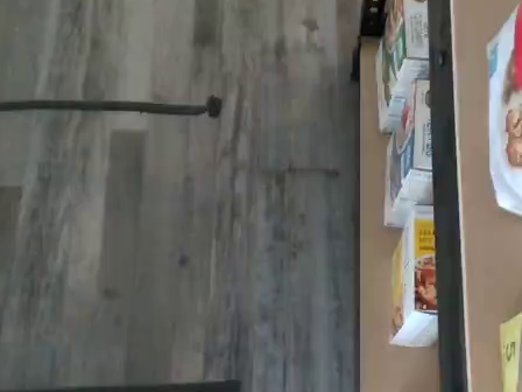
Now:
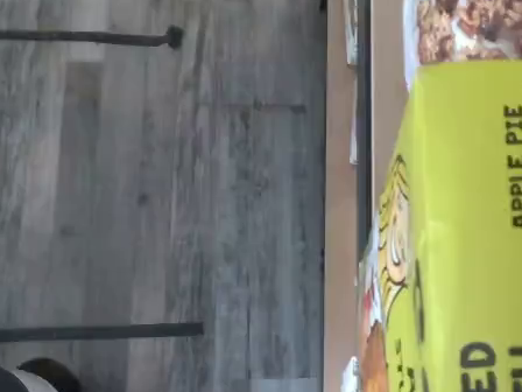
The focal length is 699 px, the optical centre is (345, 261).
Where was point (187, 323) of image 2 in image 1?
[224, 382]
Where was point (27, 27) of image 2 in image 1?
[73, 98]
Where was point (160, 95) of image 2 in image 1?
[199, 161]
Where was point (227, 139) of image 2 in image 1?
[264, 203]
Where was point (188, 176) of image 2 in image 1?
[226, 239]
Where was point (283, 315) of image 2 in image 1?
[319, 374]
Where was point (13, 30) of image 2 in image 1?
[61, 101]
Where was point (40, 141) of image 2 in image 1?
[85, 206]
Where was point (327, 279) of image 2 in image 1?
[364, 339]
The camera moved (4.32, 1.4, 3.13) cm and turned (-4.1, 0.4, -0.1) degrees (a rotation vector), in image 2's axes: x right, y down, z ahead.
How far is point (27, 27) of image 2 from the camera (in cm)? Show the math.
Match in image 1: (73, 98)
Lens distortion: small
Without the rotation = (73, 98) rotated by (4.1, -0.4, 0.1) degrees = (62, 43)
Disparity in x = 62 - 27 = 35 px
Pixels from centre = 62 - 345 = -283 px
Depth = (focal length · move right - pixels from centre · move ahead) / disparity = (699 · 4.32 - (-283) · 3.13) / 35 = (3019.68 - (-885.79)) / 35 = 3905.47 / 35 = 111.6 cm
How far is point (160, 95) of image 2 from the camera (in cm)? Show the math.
Match in image 1: (199, 161)
Lens distortion: small
Without the rotation = (199, 161) rotated by (4.1, -0.4, 0.1) degrees = (192, 109)
Disparity in x = 192 - 160 = 32 px
Pixels from centre = 192 - 345 = -153 px
Depth = (focal length · move right - pixels from centre · move ahead) / disparity = (699 · 4.32 - (-153) · 3.13) / 32 = (3019.68 - (-478.89)) / 32 = 3498.57 / 32 = 109.3 cm
